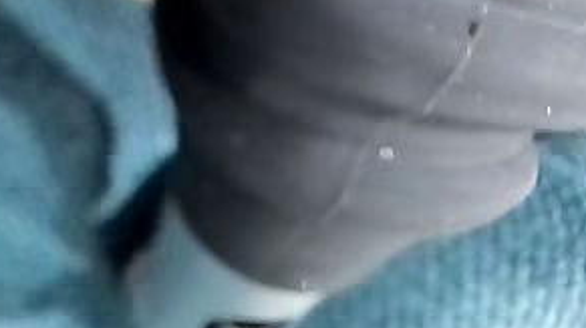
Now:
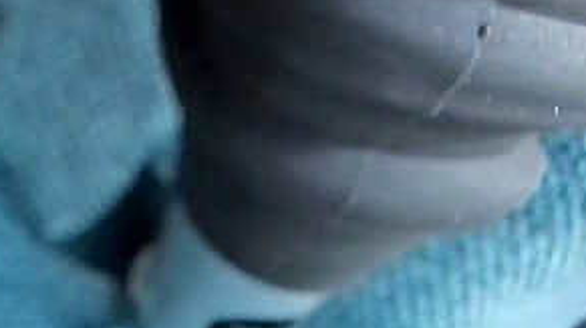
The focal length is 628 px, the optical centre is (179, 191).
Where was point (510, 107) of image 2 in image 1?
on the gripper
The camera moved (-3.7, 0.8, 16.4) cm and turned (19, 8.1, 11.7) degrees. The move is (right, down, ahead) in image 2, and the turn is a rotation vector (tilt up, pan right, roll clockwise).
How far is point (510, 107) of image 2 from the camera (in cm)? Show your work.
In image 1: it moves with the camera, so can't triangulate
Depth by eye ≈ 5.8 cm
